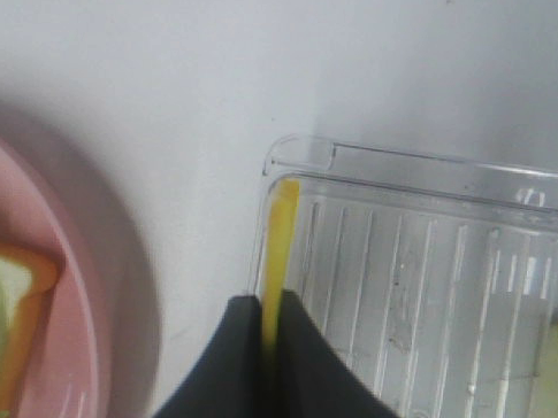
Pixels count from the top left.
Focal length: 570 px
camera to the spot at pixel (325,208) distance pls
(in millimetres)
Roughly 221 mm from the viewpoint.
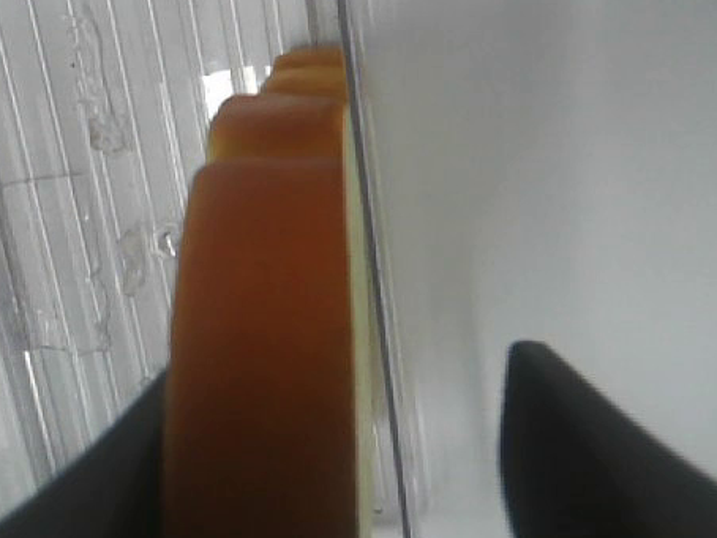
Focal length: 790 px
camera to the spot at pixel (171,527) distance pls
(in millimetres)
Roughly 84 mm from the viewpoint.
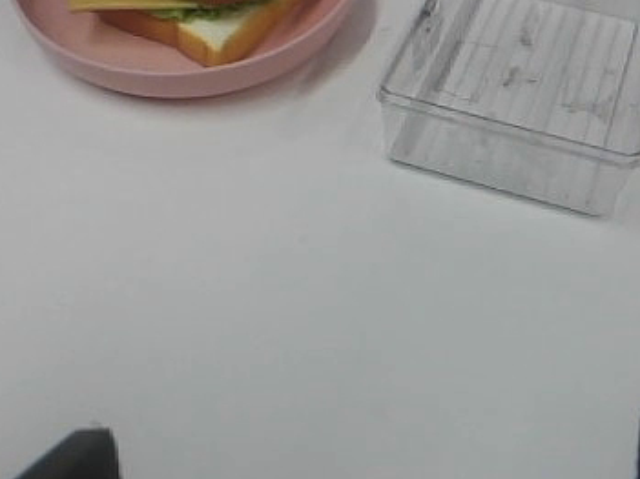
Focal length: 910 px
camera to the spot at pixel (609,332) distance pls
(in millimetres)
Roughly 416 mm from the viewpoint.
